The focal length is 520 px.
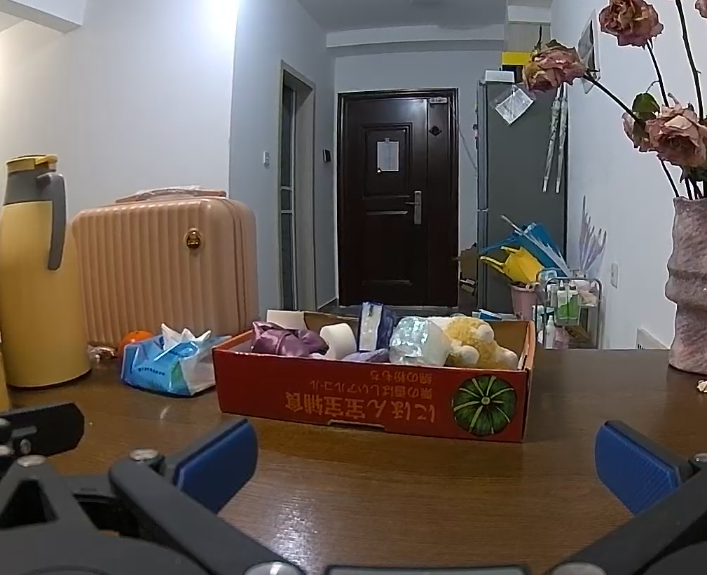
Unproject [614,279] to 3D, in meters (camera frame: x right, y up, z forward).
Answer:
(1.026, 0.036, 1.886)

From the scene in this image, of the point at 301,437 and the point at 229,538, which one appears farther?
the point at 301,437

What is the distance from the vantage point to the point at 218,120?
2967 millimetres

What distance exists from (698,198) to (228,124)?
110.54 inches

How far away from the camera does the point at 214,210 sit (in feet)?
2.40

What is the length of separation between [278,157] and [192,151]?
0.88 m

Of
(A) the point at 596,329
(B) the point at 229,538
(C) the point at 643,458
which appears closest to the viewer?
(B) the point at 229,538

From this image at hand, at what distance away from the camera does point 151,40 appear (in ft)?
9.85

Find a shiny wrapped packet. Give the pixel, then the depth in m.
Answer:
[420, 341], 0.521 m

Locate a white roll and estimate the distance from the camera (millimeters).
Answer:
(336, 336), 682 millimeters

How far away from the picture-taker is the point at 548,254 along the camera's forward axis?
2528 mm

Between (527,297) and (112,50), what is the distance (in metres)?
3.15

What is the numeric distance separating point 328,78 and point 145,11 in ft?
7.24

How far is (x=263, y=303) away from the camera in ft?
11.99

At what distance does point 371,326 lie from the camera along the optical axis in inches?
21.86

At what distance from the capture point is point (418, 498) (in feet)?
1.21

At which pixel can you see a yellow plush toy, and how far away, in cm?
(482, 341), 54.7 cm

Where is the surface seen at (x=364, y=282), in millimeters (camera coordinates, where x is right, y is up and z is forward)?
(110, 52, 5205)

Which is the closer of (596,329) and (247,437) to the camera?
(247,437)

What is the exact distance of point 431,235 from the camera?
500.6cm
